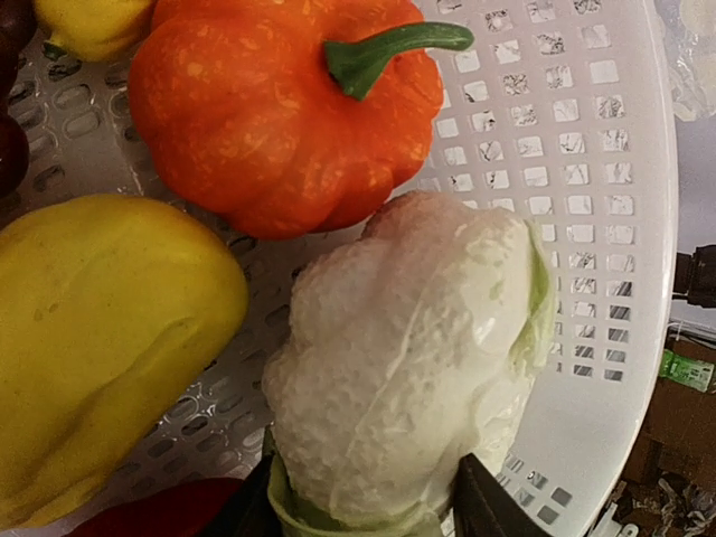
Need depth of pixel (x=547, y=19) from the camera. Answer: 8.1 centimetres
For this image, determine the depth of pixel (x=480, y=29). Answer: 9.4 centimetres
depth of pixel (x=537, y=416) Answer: 15.0 centimetres
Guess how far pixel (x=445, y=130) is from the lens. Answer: 12.2 centimetres
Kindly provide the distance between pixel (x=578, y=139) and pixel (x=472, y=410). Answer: 8.4 centimetres
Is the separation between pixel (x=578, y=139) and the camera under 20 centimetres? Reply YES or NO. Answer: YES
